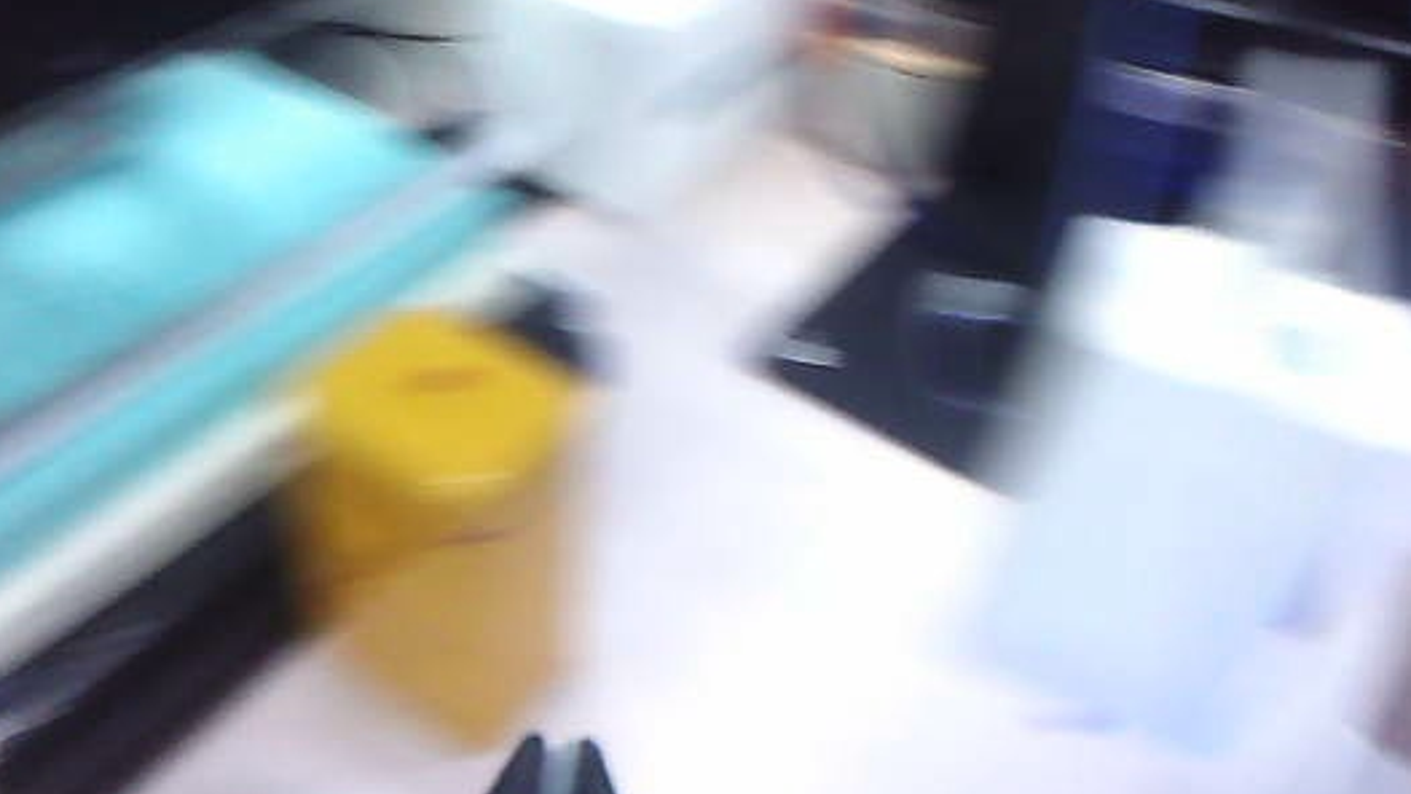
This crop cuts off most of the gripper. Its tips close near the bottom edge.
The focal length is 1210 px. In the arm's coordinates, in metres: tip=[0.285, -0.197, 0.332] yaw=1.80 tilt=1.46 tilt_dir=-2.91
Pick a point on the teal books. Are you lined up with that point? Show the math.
Teal books: pixel (122, 272)
Spot straight below the gripper: below the picture
Error right in the picture ≈ -0.208 m
Error up in the picture ≈ 0.321 m
Picture right, in the arm's axes = (cos(yaw), sin(yaw)) = (cos(1.80), sin(1.80)) = (-0.227, 0.974)
Picture up, in the arm's axes = (-sin(yaw), cos(yaw)) = (-0.974, -0.227)
Move = error right · picture right + error up · picture up = -0.208 · (-0.227, 0.974) + 0.321 · (-0.974, -0.227) = (-0.265, -0.275) m
Goal = tip + move = (0.285, -0.197) + (-0.265, -0.275) = (0.020, -0.472) m
Length of the move = √((-0.265)² + (-0.275)²) = 0.382 m
Lined up (within 0.02 m)? 0.382 ≥ 0.02, so no
